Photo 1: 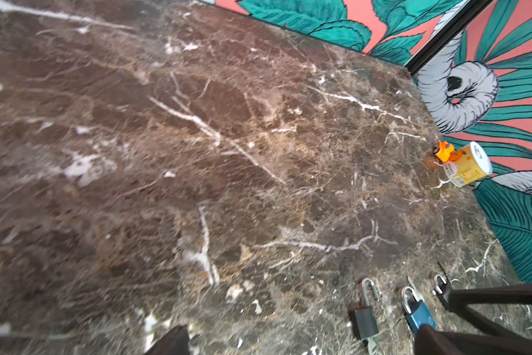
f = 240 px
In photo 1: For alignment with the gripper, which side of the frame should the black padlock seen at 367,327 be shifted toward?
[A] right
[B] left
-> B
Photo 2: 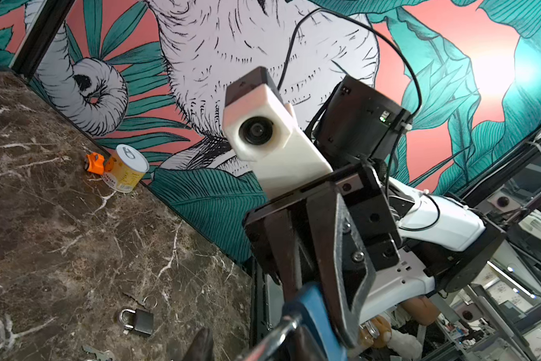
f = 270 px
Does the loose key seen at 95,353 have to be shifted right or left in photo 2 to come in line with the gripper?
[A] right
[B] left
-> A
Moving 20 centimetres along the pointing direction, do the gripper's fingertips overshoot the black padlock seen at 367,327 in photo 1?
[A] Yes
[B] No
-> A
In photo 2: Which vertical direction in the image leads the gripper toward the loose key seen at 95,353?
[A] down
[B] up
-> A
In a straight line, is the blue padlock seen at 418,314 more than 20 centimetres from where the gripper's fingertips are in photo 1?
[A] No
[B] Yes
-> B
